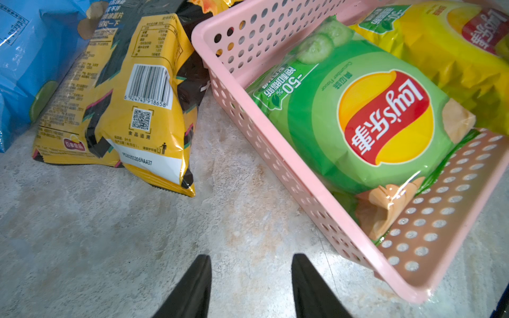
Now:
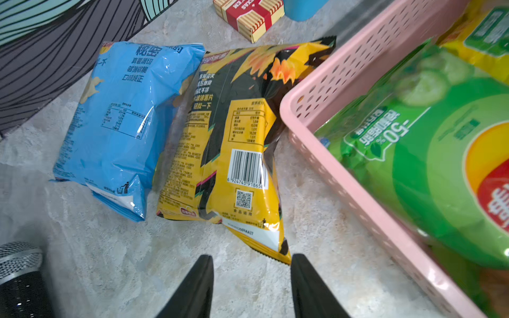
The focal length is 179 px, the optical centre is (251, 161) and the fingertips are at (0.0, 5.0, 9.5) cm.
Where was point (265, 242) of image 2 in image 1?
[164, 173]
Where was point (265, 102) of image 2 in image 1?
[177, 18]
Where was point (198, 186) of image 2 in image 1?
[88, 108]
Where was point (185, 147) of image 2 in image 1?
[80, 66]
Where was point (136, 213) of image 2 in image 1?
out of view
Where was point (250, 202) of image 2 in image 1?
[149, 123]
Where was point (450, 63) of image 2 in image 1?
[337, 29]
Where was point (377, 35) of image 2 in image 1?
[292, 3]
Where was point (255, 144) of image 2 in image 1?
[160, 57]
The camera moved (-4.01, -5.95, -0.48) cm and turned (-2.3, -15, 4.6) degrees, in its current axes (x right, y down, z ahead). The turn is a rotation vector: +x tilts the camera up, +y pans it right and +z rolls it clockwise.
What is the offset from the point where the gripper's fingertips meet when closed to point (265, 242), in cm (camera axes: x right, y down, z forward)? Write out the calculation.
Same point in image 1: (164, 173)
Lens distortion: small
With the camera's turn undone = (164, 173) rotated by (2.3, 15, -4.6) degrees = (217, 170)
Disparity in y = 170 - 242 = -72 px
Pixels from centre = 170 - 161 = 9 px
Depth = (focal length * move down - pixels from centre * move ahead) / disparity = (179 * (-5.95) - 9 * (-0.48)) / (-72) = (-1065.05 - (-4.32)) / (-72) = -1060.73 / (-72) = 14.7 cm
Right of the camera ~ 1.1 cm
Down from the camera ~ 6.2 cm
From the fingertips = (right, down, depth) - fingertips = (1.1, 6.2, 14.7) - (0.0, 5.0, 9.5) = (1.1, 1.2, 5.2) cm
Between the fingers? no
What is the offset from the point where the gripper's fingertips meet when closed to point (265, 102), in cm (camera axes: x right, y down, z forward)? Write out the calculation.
Same point in image 1: (177, 18)
Lens distortion: small
With the camera's turn undone = (177, 18) rotated by (2.3, 15, -4.6) degrees = (215, 22)
Disparity in y = 22 - 102 = -80 px
Pixels from centre = 22 - 161 = -139 px
Depth = (focal length * move down - pixels from centre * move ahead) / disparity = (179 * (-5.95) - (-139) * (-0.48)) / (-80) = (-1065.05 - 66.72) / (-80) = -1131.77 / (-80) = 14.1 cm
Right of the camera ~ 1.1 cm
Down from the camera ~ -4.4 cm
From the fingertips = (right, down, depth) - fingertips = (1.1, -4.4, 14.1) - (0.0, 5.0, 9.5) = (1.1, -9.4, 4.6) cm
Between the fingers? no
